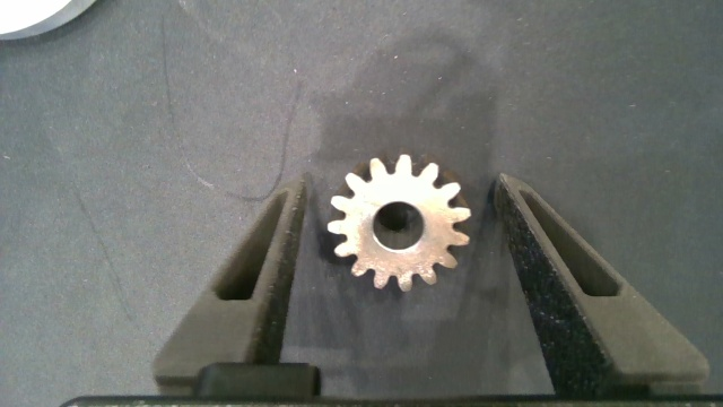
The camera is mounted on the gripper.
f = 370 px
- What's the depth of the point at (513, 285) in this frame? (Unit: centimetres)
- About 13.4 centimetres.
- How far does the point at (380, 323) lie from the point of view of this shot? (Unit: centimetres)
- About 14.4 centimetres.
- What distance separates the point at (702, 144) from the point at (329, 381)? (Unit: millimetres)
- About 159 millimetres.
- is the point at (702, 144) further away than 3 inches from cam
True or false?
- True.
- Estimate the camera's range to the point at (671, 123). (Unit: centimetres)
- About 11.5 centimetres.
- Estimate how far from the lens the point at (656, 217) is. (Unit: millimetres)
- About 123 millimetres.
